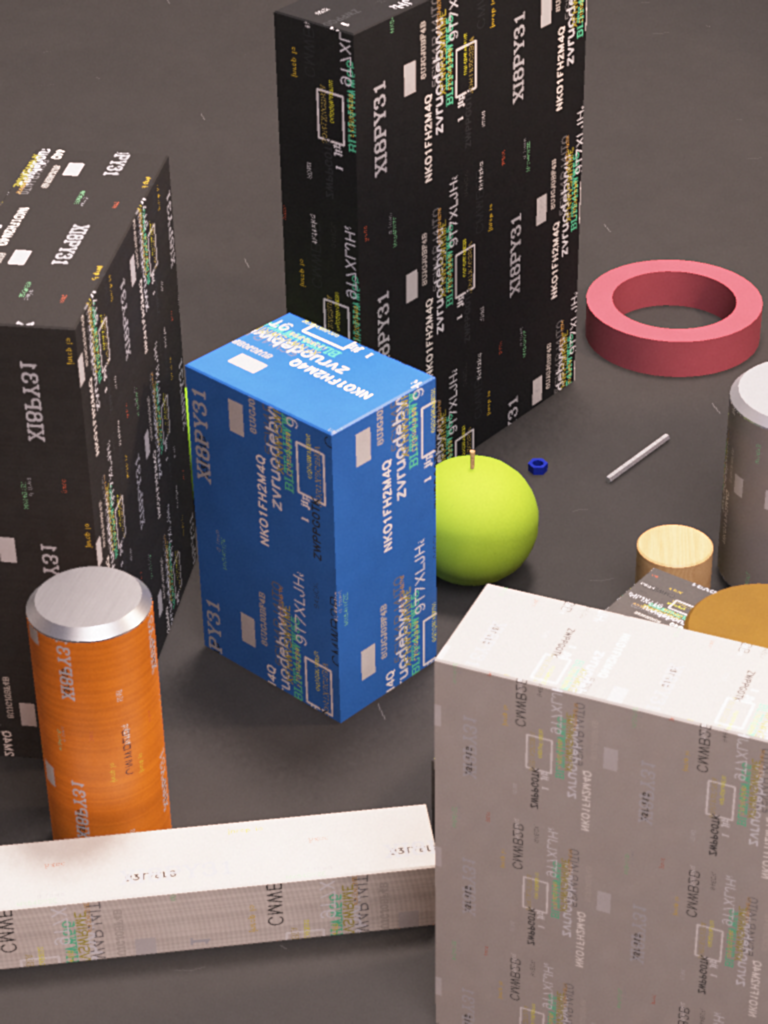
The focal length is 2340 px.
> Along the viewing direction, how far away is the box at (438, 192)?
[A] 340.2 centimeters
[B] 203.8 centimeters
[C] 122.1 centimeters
C
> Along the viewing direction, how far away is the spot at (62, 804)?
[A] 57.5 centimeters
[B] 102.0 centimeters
B
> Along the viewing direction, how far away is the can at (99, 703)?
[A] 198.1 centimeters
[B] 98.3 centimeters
B
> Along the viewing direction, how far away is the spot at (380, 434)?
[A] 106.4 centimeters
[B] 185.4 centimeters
A
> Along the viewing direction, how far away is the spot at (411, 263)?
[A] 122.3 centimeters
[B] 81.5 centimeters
A
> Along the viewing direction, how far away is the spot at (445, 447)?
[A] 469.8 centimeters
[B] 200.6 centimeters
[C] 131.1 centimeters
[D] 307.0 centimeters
C
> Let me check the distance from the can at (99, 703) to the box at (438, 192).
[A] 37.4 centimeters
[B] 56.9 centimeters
A
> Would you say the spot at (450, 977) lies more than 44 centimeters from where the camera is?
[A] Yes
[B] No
A
